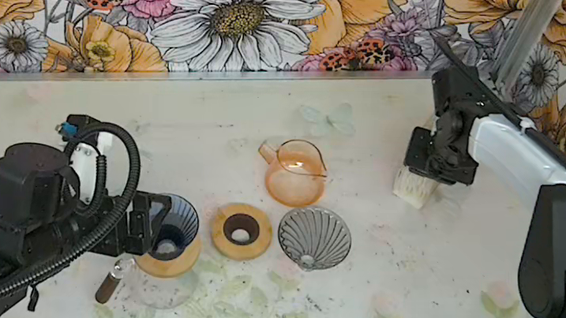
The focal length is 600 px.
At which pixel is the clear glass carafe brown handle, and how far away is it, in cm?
(153, 293), 93.9 cm
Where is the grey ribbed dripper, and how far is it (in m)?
(315, 238), 0.957 m
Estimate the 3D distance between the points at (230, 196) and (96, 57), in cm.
43.0
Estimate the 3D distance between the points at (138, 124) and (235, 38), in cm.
26.5
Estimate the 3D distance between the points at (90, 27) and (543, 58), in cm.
88.0
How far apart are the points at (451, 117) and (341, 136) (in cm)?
39.6
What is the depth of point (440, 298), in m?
0.94
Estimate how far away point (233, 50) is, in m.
1.24
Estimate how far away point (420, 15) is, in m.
1.17
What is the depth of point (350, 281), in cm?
95.5
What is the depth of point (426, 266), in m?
0.97
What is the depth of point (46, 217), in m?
0.55
